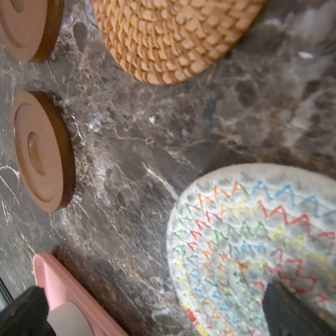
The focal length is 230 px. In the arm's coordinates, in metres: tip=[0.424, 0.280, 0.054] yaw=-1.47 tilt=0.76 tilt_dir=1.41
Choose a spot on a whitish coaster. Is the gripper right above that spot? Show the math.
Whitish coaster: pixel (270, 247)
Spot straight below the gripper: (195, 258)
Offset right in the picture ~ 0.033 m
Offset up in the picture ~ 0.021 m
Picture right, in the arm's axes = (cos(yaw), sin(yaw)) = (cos(-1.47), sin(-1.47)) = (0.101, -0.995)
Picture up, in the arm's axes = (-sin(yaw), cos(yaw)) = (0.995, 0.101)
Move = offset right * picture right + offset up * picture up = 0.033 * (0.101, -0.995) + 0.021 * (0.995, 0.101) = (0.024, -0.031) m
Goal = tip + move = (0.424, 0.280) + (0.024, -0.031) = (0.448, 0.249) m
Distance to move = sqrt(0.024**2 + (-0.031)**2) = 0.039 m
Lined up (within 0.02 m)? 0.039 >= 0.02, so no
